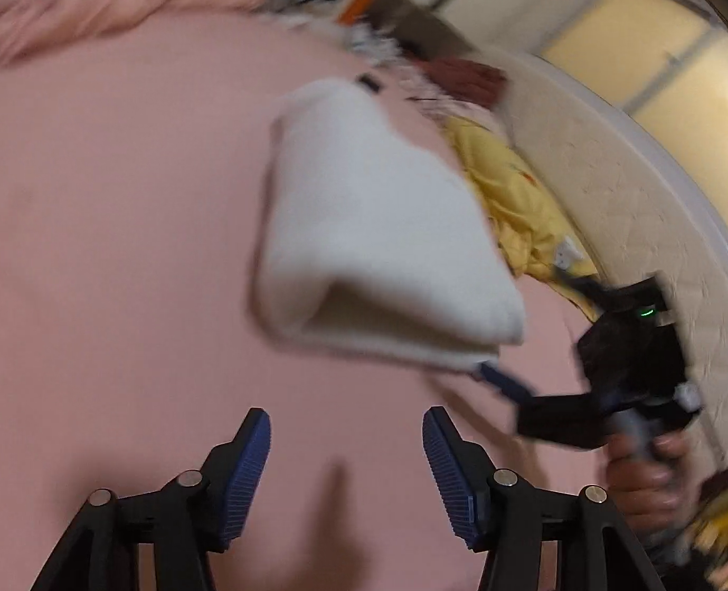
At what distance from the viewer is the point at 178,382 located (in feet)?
0.47

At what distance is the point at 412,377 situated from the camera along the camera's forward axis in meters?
0.24

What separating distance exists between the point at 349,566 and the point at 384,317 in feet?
0.55

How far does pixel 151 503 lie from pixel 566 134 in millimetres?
1239

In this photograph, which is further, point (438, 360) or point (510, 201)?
point (510, 201)

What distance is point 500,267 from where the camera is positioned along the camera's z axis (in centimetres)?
30.3

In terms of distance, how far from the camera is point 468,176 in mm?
709

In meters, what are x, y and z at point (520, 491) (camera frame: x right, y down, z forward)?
(0.041, 0.048, 0.065)

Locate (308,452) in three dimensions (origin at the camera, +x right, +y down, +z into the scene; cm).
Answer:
(-3.0, 8.6, 16.3)

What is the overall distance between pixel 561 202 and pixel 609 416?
2.979 ft

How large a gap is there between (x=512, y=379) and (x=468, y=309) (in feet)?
0.23

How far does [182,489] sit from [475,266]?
0.26m

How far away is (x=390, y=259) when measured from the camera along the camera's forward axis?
0.19 m

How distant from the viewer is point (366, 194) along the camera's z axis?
22.3 centimetres

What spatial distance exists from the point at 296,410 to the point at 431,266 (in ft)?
0.43

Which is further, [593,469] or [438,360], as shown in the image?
[593,469]

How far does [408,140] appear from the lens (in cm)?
61.2

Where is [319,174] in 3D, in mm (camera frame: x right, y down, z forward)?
(-30, -86, 219)

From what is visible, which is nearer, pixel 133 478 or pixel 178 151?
pixel 133 478

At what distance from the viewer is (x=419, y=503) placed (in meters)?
0.18

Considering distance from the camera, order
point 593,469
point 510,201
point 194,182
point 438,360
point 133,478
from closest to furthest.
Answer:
point 133,478 → point 194,182 → point 438,360 → point 593,469 → point 510,201

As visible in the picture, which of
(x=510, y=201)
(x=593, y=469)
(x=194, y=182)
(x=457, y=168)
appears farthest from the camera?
(x=457, y=168)

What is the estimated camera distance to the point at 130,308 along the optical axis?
0.471 ft
